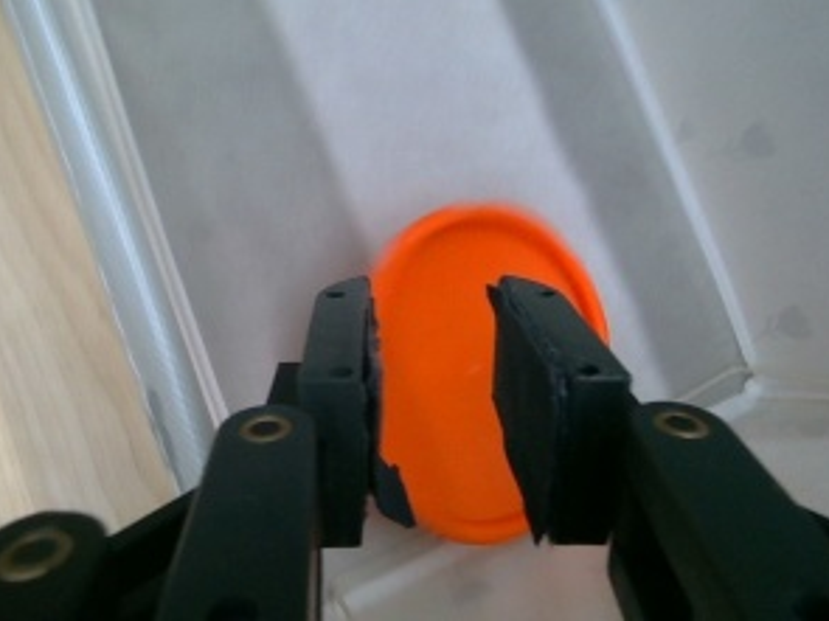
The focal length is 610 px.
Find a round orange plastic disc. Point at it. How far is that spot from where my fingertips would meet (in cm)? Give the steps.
Where the fingertips would meet: pixel (431, 330), depth ≈ 11.2 cm
Round orange plastic disc: pixel (470, 245), depth ≈ 29.2 cm
Forward = object depth − fingertip depth = 29.2 − 11.2 = 18.0 cm
Right of the fingertips ≈ 3.3 cm
Down from the fingertips ≈ -2.7 cm
Total distance = √(forward² + right² + down²) = √(18.0² + 3.3² + (-2.7)²) = 18.5 cm
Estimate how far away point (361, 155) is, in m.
0.30
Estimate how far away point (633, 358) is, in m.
0.32
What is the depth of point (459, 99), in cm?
31.7
